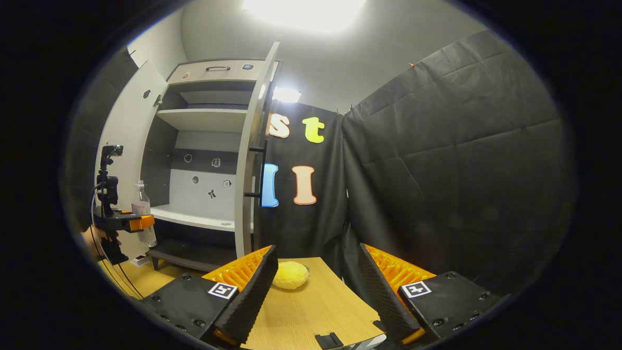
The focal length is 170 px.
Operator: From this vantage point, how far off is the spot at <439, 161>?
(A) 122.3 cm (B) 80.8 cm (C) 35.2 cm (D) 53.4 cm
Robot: (D) 53.4 cm
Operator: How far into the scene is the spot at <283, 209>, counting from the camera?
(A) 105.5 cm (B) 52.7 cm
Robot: (A) 105.5 cm
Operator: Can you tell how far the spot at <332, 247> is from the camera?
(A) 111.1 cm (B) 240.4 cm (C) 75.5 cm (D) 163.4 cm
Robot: (A) 111.1 cm
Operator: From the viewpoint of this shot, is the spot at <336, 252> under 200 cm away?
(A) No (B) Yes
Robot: (B) Yes
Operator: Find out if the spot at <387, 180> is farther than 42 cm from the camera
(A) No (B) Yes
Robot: (B) Yes
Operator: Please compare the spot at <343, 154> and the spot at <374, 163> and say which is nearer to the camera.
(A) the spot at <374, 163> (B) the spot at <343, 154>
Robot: (A) the spot at <374, 163>
